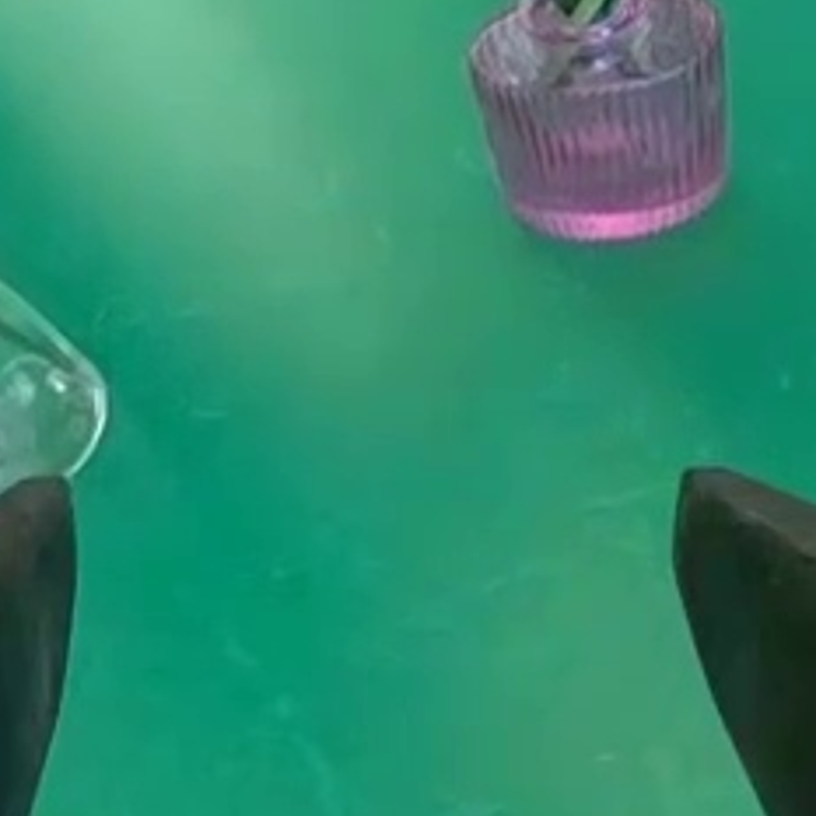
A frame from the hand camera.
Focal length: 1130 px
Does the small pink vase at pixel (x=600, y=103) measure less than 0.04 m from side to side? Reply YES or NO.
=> NO
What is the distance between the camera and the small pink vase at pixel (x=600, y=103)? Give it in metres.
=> 0.314 m
